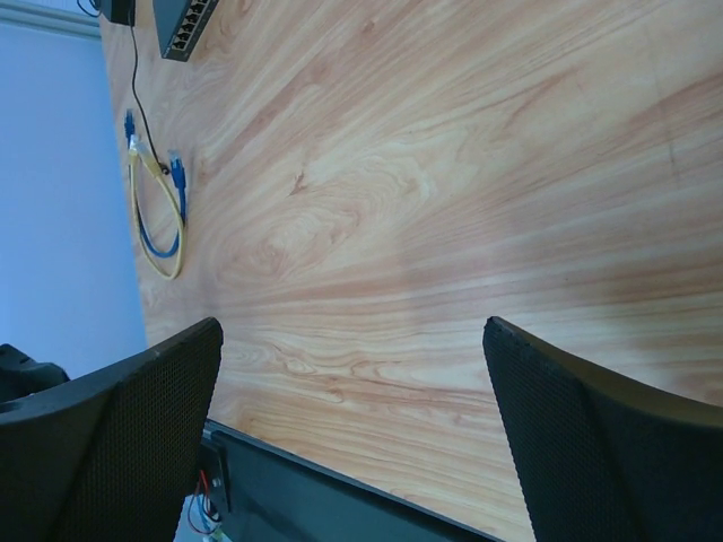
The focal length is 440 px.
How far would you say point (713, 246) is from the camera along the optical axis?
0.122 m

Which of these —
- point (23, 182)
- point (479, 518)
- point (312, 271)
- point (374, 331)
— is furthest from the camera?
point (23, 182)

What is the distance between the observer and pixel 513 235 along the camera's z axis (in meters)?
0.172

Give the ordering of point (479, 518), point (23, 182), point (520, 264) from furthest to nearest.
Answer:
point (23, 182)
point (479, 518)
point (520, 264)

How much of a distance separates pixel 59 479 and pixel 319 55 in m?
0.250

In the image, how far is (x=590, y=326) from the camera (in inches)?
6.01

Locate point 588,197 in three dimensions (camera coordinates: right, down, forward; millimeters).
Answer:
(79, -24, 148)

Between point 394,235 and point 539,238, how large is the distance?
0.261 feet

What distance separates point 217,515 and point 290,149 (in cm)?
44.7

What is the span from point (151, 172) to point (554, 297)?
50.9cm

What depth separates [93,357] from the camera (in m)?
0.759

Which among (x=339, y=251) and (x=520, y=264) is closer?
(x=520, y=264)

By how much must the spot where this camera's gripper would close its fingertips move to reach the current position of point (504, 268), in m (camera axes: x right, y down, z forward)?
(0.061, -0.021, 0.028)

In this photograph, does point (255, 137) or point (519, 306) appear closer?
point (519, 306)

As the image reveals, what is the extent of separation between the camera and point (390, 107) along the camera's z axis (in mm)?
217

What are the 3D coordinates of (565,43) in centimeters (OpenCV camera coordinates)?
(7.1, -7.7, 14.7)

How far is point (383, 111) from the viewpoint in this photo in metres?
0.221

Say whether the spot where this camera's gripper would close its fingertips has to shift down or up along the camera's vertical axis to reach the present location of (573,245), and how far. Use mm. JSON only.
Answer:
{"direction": "up", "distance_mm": 29}

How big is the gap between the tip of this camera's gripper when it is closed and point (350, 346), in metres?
0.123

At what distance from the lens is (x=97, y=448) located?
0.256 ft

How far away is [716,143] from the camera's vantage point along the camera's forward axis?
0.391ft

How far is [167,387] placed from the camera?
0.106 m

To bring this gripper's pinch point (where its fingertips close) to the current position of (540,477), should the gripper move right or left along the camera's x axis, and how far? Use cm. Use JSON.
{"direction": "right", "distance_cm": 4.6}

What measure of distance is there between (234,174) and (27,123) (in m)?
0.622

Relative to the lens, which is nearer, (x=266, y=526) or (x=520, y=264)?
(x=520, y=264)

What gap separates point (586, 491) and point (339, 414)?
218 millimetres

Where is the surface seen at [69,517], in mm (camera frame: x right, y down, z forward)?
(-48, 41, 72)
